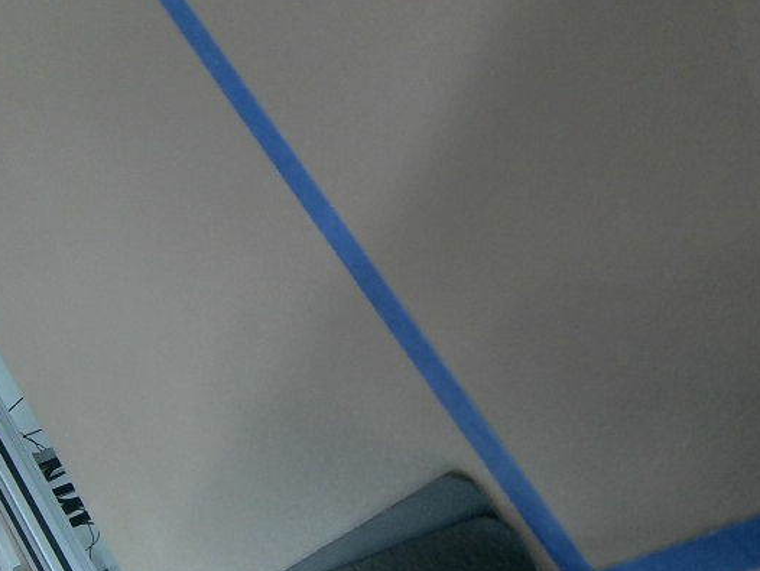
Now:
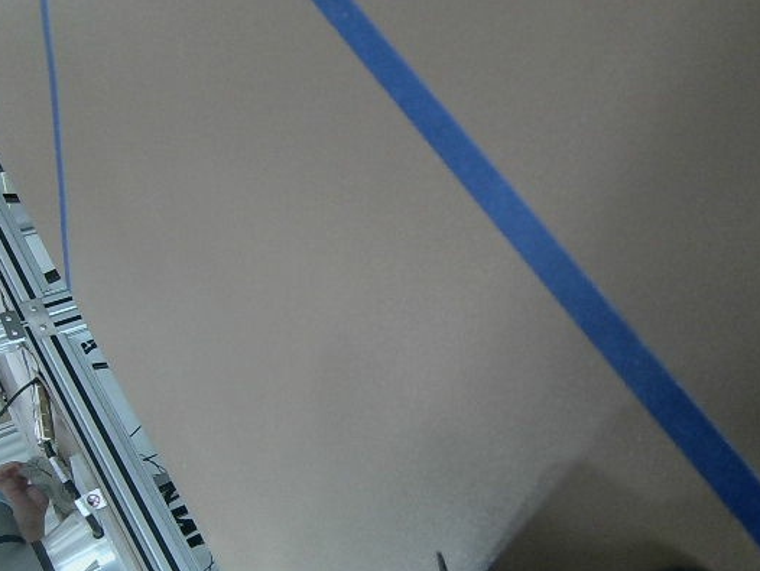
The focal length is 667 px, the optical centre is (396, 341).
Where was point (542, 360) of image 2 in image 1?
[360, 345]
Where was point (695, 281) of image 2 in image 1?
[451, 292]
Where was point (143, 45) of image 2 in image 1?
[37, 44]
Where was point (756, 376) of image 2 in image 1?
[488, 360]
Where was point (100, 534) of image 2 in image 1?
out of view
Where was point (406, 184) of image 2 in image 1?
[262, 199]
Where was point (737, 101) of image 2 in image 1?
[470, 173]
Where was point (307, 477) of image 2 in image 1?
[181, 443]
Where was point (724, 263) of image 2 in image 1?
[467, 281]
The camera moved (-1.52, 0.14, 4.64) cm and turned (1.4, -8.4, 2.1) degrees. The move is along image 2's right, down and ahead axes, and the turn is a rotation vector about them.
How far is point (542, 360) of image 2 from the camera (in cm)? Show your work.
In image 1: (360, 345)
Lens distortion: small
Corrected for the turn = (360, 345) rotated by (-1.4, 8.4, -2.1) degrees = (458, 361)
Parallax in x = 458 - 542 = -84 px
Pixels from centre = 458 - 396 = 62 px
Depth = (focal length × move right - pixels from centre × move ahead) / parallax = (667 × (-1.52) - 62 × 4.64) / (-84) = (-1013.84 - 287.68) / (-84) = -1301.52 / (-84) = 15.5 cm
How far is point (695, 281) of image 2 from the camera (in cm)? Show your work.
In image 1: (451, 292)
Lens distortion: small
Corrected for the turn = (451, 292) rotated by (-1.4, 8.4, -2.1) degrees = (550, 304)
Parallax in x = 550 - 695 = -145 px
Pixels from centre = 550 - 396 = 154 px
Depth = (focal length × move right - pixels from centre × move ahead) / parallax = (667 × (-1.52) - 154 × 4.64) / (-145) = (-1013.84 - 714.56) / (-145) = -1728.4 / (-145) = 11.9 cm
